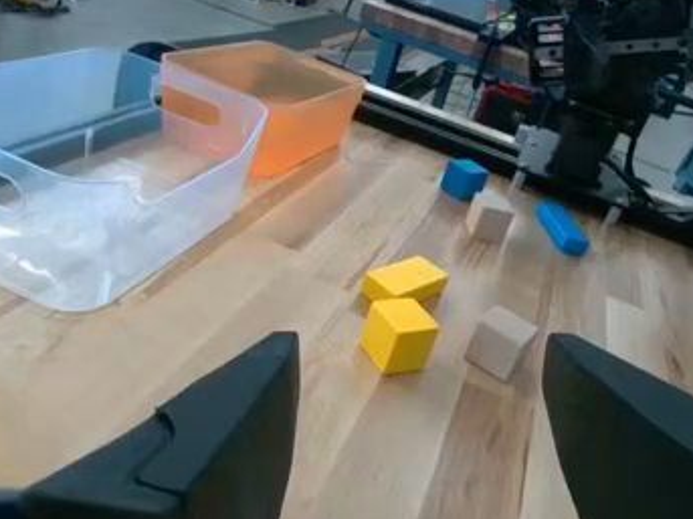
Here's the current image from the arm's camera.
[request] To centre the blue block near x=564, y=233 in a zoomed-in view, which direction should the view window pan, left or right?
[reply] right
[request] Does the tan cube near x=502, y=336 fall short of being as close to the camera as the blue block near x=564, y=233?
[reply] no
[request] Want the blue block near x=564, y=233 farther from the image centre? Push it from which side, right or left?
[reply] left
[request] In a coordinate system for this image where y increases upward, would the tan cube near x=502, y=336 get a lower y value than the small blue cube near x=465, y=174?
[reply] yes
